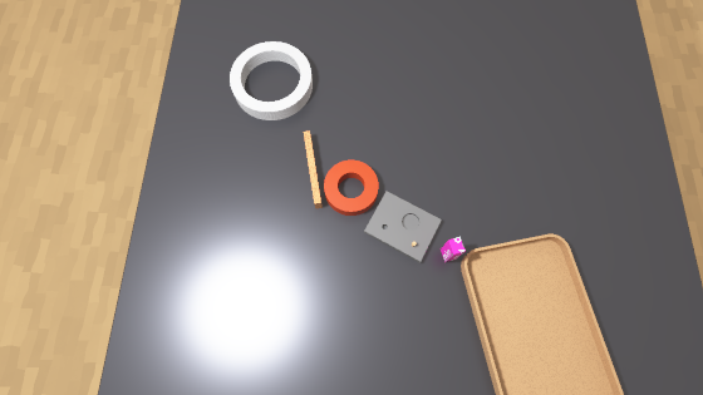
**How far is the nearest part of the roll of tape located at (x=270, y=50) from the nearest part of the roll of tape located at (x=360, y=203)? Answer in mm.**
94

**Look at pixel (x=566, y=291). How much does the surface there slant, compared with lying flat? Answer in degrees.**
0

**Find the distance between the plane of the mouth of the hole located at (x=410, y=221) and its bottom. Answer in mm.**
4

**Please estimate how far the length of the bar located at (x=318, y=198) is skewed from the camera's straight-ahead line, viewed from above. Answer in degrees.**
10

